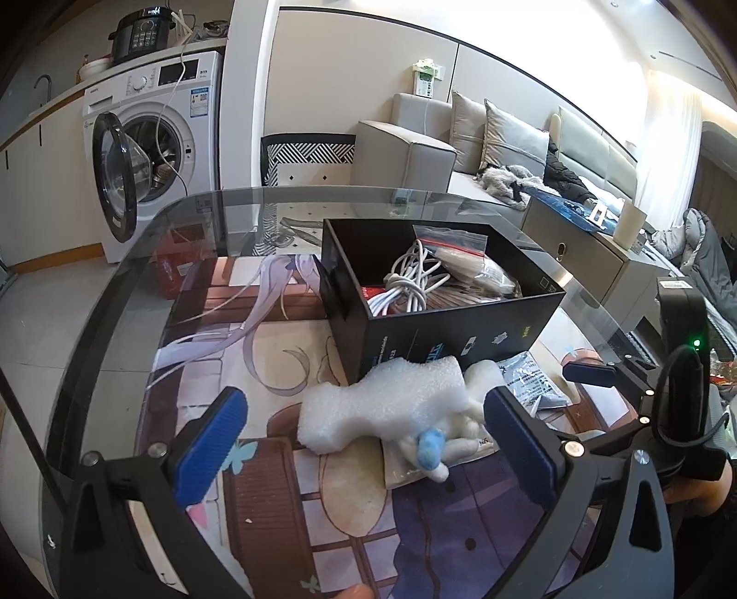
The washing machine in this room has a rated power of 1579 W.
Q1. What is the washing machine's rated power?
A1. 1579 W

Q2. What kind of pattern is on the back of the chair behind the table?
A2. It has a black and white zigzag pattern across the top.

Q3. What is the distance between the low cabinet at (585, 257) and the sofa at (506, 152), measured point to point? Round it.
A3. 0.82 metres or so.

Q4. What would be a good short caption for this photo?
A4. Robot gripper at a cluttered glass table

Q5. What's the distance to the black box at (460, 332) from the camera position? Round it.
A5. It's roughly 0.17 metres from the lens.

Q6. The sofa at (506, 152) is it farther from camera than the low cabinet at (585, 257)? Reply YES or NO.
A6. YES.

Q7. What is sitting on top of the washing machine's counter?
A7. A dark, rounded kitchen appliance that looks like an electric cooker is on the counter above the washing machine.

